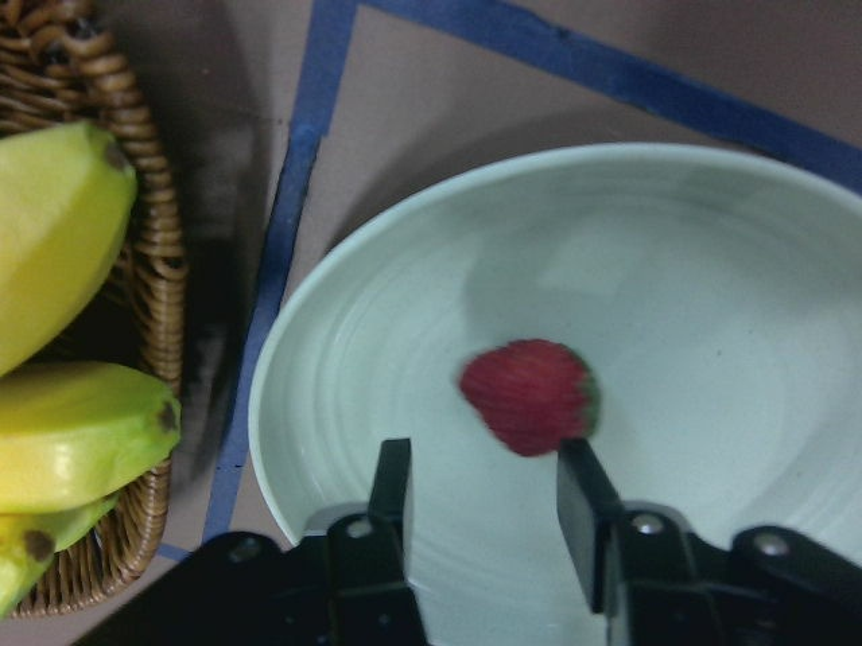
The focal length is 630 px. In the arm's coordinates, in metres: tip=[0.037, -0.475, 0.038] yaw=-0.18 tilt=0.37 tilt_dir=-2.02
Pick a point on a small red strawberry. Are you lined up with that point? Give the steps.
Small red strawberry: at (531, 389)
Where the gripper would land: (493, 401)
Offset right in the picture ≈ 0.011 m
Offset up in the picture ≈ 0.006 m
Picture right, in the arm's axes = (cos(yaw), sin(yaw)) = (cos(-0.18), sin(-0.18)) = (0.984, -0.179)
Picture up, in the arm's axes = (-sin(yaw), cos(yaw)) = (0.179, 0.984)
Move = offset right × picture right + offset up × picture up = 0.011 × (0.984, -0.179) + 0.006 × (0.179, 0.984) = (0.012, 0.004) m
New position = tip + move = (0.037, -0.475) + (0.012, 0.004) = (0.049, -0.471) m
Length of the move = √(0.012² + 0.004²) = 0.013 m
Lined up (within 0.02 m)? 0.013 < 0.02, so yes
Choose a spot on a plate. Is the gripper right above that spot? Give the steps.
Plate: at (698, 269)
Where the gripper would land: (493, 401)
Offset right in the picture ≈ 0.050 m
Offset up in the picture ≈ 0.044 m
Picture right, in the arm's axes = (cos(yaw), sin(yaw)) = (cos(-0.18), sin(-0.18)) = (0.984, -0.179)
Picture up, in the arm's axes = (-sin(yaw), cos(yaw)) = (0.179, 0.984)
Move = offset right × picture right + offset up × picture up = 0.050 × (0.984, -0.179) + 0.044 × (0.179, 0.984) = (0.057, 0.034) m
New position = tip + move = (0.037, -0.475) + (0.057, 0.034) = (0.094, -0.441) m
Length of the move = √(0.057² + 0.034²) = 0.066 m
Lined up (within 0.02 m)? 0.066 ≥ 0.02, so no
